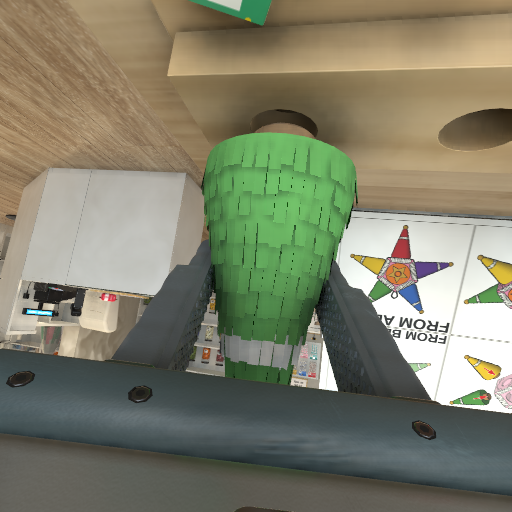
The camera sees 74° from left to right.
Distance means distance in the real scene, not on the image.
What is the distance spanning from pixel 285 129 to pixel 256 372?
0.391 feet

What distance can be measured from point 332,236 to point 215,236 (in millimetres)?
56

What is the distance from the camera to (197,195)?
2.535 m

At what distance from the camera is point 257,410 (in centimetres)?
6.9

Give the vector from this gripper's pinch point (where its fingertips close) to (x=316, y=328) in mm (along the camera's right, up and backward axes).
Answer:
(741, -889, -3972)

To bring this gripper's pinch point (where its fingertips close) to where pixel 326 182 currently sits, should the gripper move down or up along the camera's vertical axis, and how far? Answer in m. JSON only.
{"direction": "up", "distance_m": 0.038}

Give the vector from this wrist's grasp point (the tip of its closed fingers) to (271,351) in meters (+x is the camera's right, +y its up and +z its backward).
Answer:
(0.001, -0.037, 0.057)

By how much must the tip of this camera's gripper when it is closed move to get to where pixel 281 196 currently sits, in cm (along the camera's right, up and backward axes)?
(0.5, 3.1, 6.2)

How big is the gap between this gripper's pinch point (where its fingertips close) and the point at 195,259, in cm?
5.4

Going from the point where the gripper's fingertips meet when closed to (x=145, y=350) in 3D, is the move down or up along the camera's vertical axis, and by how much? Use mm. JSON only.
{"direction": "down", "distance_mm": 21}

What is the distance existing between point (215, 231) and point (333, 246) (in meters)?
0.058

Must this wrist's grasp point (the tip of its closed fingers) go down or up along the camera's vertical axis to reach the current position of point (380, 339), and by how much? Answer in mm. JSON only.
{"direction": "down", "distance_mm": 24}

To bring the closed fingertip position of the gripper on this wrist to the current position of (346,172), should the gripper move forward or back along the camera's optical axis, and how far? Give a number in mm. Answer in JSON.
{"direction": "back", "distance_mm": 51}

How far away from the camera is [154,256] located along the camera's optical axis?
2233 millimetres

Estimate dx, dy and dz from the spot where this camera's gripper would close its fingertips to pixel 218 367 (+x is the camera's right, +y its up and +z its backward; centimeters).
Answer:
(-53.3, -156.0, -454.6)

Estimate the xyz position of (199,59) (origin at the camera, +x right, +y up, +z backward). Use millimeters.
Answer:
(-26, 91, -157)

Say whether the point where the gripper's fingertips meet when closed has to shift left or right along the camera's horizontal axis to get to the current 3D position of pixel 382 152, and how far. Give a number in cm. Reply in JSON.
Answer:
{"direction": "right", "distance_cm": 6.9}

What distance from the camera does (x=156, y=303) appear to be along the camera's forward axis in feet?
0.405

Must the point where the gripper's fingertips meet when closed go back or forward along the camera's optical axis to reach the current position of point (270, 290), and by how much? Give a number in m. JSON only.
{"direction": "back", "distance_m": 0.060}

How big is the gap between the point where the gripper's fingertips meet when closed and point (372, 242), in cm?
21.5
